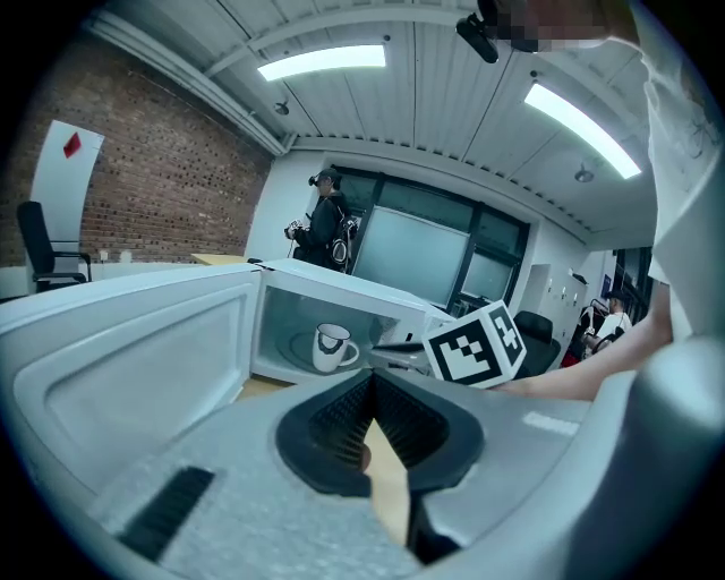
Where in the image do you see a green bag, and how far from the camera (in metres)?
I don't see the green bag anywhere in the frame.
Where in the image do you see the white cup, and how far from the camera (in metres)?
<330, 347>, 0.34 m
